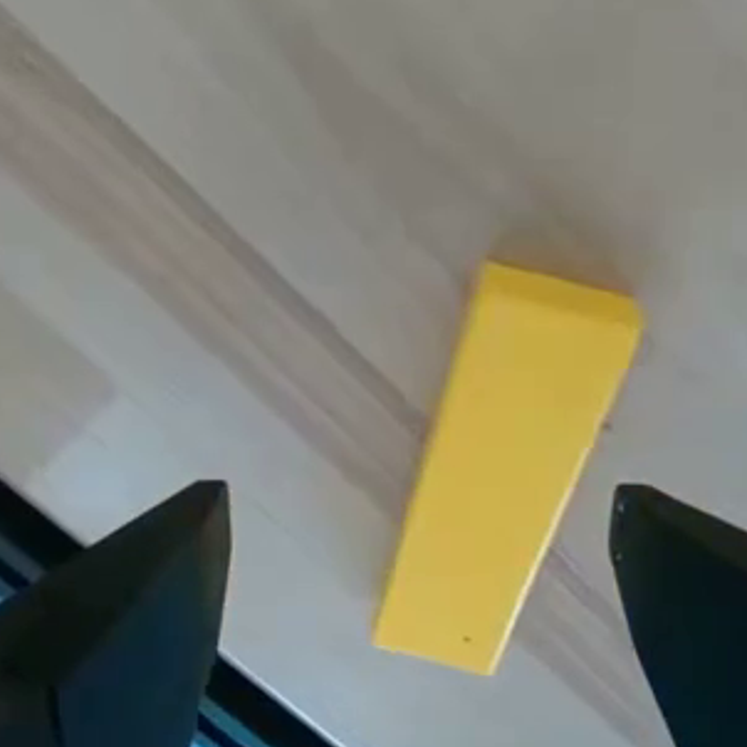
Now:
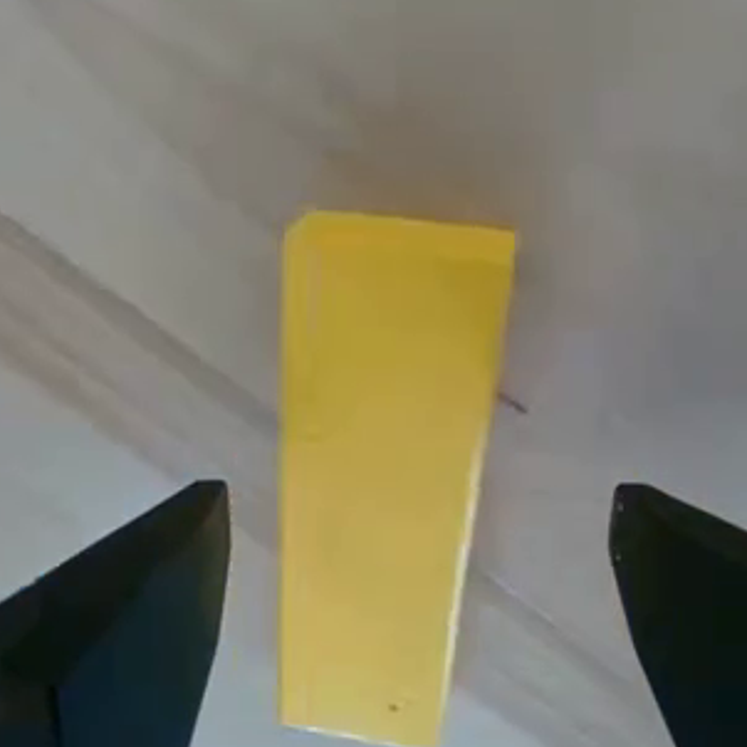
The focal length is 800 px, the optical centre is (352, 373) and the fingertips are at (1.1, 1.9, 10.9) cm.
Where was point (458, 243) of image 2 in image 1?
[594, 302]
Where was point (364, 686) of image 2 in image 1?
[445, 622]
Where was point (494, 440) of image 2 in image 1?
[592, 455]
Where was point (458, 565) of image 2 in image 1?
[542, 544]
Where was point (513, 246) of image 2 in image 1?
[640, 315]
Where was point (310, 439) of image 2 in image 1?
[452, 440]
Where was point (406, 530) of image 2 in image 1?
[506, 516]
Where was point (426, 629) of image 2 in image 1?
[503, 586]
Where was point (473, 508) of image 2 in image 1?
[564, 505]
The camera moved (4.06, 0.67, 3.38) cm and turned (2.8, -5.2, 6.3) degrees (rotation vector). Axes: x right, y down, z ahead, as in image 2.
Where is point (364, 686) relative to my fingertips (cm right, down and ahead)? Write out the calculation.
Same point in image 1: (445, 622)
Lens distortion: small
Corrected for the turn = (445, 622) rotated by (-2.8, 5.2, -6.3) degrees = (552, 654)
Parallax in x = 552 − 364 = 188 px
Pixels from centre = 552 − 352 = 200 px
Depth = (focal length × move right − pixels from centre × move ahead) ÷ parallax = (800 × 4.06 − 200 × 3.38) ÷ 188 = (3248 − 676) ÷ 188 = 2572 ÷ 188 = 13.7 cm
Right of the camera = (x − centre x) × depth ÷ focal length = (364 − 352) × 13.7 ÷ 800 = 0.2 cm
Down from the camera = (y − centre y) × depth ÷ focal length = (686 − 373) × 13.7 ÷ 800 = 5.4 cm
From the fingertips = (right, down, depth) − fingertips = (0.2, 5.4, 13.7) − (1.1, 1.9, 10.9) = (-0.9, 3.5, 2.8) cm
Between the fingers? no
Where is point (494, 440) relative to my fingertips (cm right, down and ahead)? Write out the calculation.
Same point in image 1: (592, 455)
Lens distortion: small
Corrected for the turn = (592, 455) rotated by (-2.8, 5.2, -6.3) degrees = (685, 466)
Parallax in x = 685 − 494 = 191 px
Pixels from centre = 685 − 352 = 333 px
Depth = (focal length × move right − pixels from centre × move ahead) ÷ parallax = (800 × 4.06 − 333 × 3.38) ÷ 191 = (3248 − 1125.54) ÷ 191 = 2122.46 ÷ 191 = 11.1 cm
Right of the camera = (x − centre x) × depth ÷ focal length = (494 − 352) × 11.1 ÷ 800 = 2.0 cm
Down from the camera = (y − centre y) × depth ÷ focal length = (440 − 373) × 11.1 ÷ 800 = 0.9 cm
From the fingertips = (right, down, depth) − fingertips = (2.0, 0.9, 11.1) − (1.1, 1.9, 10.9) = (0.9, -1.0, 0.2) cm
Between the fingers? yes
